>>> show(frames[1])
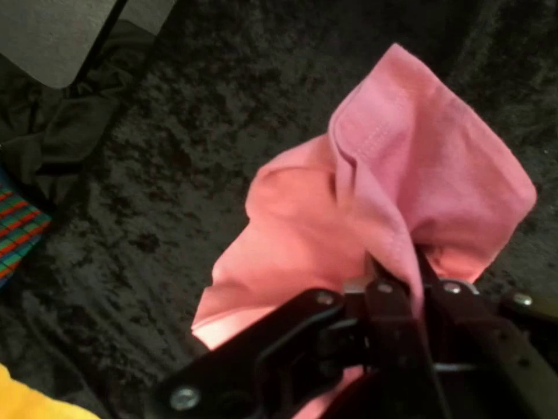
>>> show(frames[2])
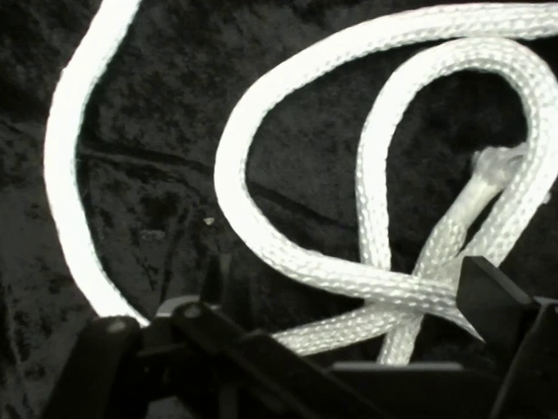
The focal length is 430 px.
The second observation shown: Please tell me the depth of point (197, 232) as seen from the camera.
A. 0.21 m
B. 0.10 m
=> A
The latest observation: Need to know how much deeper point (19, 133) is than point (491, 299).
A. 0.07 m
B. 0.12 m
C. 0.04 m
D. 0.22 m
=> A
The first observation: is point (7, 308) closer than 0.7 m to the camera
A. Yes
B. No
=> A
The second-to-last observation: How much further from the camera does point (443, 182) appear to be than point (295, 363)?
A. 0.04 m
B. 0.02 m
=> A
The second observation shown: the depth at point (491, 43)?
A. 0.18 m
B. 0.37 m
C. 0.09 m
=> A
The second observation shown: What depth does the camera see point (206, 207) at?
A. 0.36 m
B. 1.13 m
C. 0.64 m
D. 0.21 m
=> D
